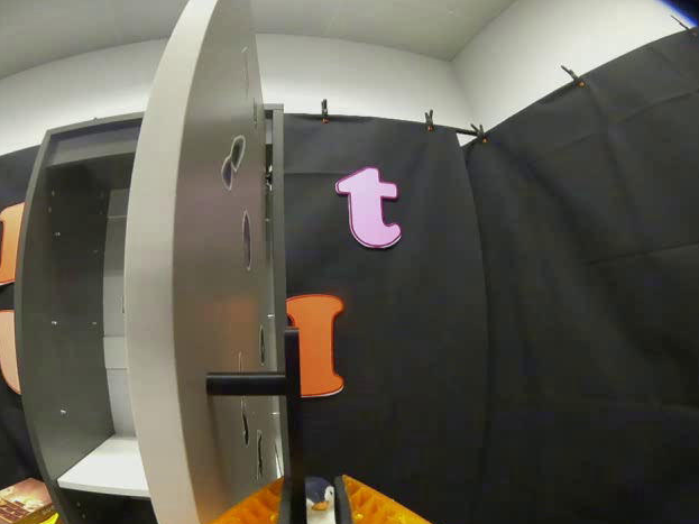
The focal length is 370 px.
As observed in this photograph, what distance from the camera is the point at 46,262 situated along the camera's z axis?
41.8 cm

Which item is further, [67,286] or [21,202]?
[21,202]

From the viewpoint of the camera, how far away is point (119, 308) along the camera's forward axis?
24.77 inches

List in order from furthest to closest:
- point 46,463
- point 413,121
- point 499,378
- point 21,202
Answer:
point 413,121, point 499,378, point 21,202, point 46,463

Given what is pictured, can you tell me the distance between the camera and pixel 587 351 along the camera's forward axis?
2.973 ft

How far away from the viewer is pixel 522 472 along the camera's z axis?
38.52 inches

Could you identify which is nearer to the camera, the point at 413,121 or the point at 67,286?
the point at 67,286

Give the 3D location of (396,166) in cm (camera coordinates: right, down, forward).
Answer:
(17.1, -39.6, 127.6)

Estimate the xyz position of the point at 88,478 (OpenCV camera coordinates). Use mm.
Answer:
(-374, 337, 335)

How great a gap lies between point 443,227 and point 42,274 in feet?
3.824

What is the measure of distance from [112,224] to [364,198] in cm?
77.6

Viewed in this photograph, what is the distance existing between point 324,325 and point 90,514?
0.843 meters

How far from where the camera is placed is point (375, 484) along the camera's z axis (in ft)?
3.235

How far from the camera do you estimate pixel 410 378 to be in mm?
1101

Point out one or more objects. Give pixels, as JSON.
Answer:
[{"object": "toy penguin", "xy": [320, 515]}]

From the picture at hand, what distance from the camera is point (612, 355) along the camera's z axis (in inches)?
32.28

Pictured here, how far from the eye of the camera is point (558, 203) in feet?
3.435

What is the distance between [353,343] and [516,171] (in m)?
0.929
